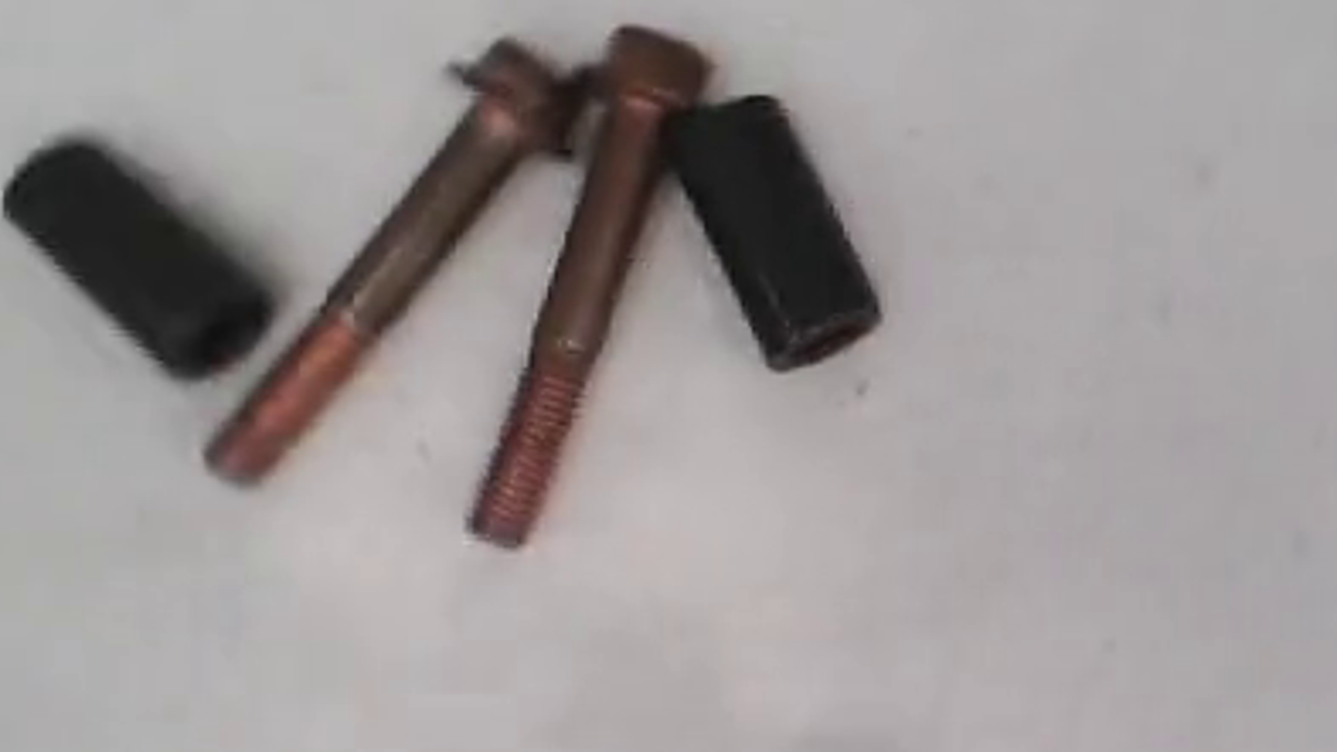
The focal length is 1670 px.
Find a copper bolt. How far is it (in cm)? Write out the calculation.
Position in the image: (651, 76)
Endpoints: (475, 532), (665, 37)
Size in the image = √((665 − 475)² + (532 − 37)²) = 530 px
True size ≈ 7.0 cm
Distance from the camera = focal length × true size ÷ size in the image = 1670 × 7.0 ÷ 530 = 22.1 cm
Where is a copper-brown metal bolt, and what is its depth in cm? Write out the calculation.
Position in the image: (515, 120)
Endpoints: (207, 446), (543, 66)
Size in the image = √((543 − 207)² + (446 − 66)²) = 507 px
True size ≈ 6.9 cm
Distance from the camera = focal length × true size ÷ size in the image = 1670 × 6.9 ÷ 507 = 22.7 cm
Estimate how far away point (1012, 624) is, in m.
0.225
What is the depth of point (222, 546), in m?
0.231
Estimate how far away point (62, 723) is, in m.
0.232
